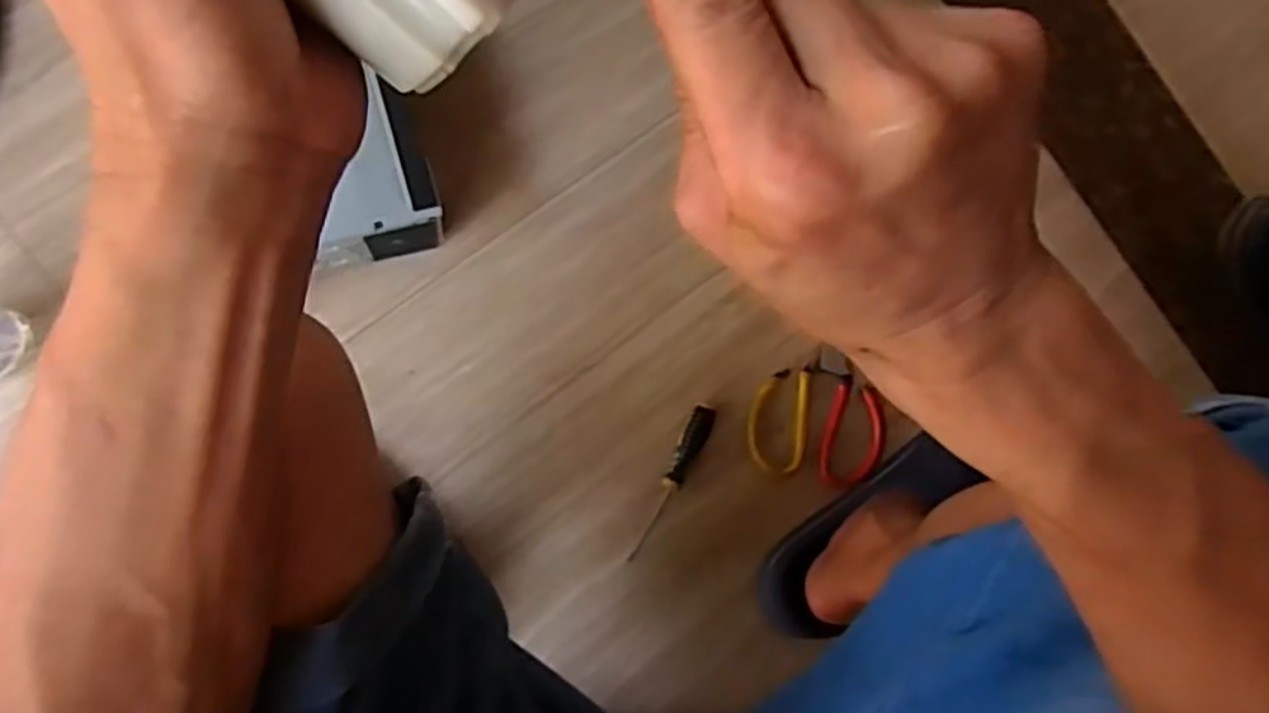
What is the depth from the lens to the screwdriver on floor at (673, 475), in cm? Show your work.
Edges: (702, 404), (632, 559)
Physical size across the view ≈ 15.1 cm
Size in pixels = √((702 - 632)² + (559 - 404)²) = 170 px
Focal length ≈ 840 px
Distance = focal length × physical size / size in pixels = 840 × 15.1 / 170 = 74.6 cm
